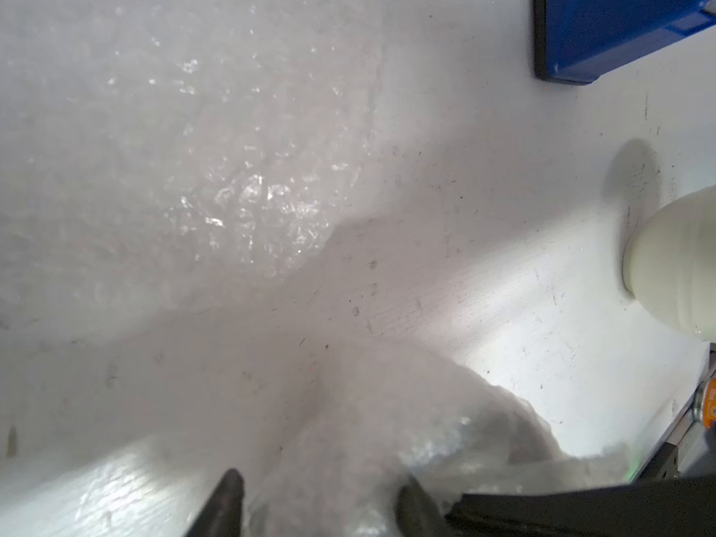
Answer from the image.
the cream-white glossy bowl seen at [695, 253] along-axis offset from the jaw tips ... 158 millimeters
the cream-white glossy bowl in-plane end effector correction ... right by 265 millimeters, up by 3 millimeters
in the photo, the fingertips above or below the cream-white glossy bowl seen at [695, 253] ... below
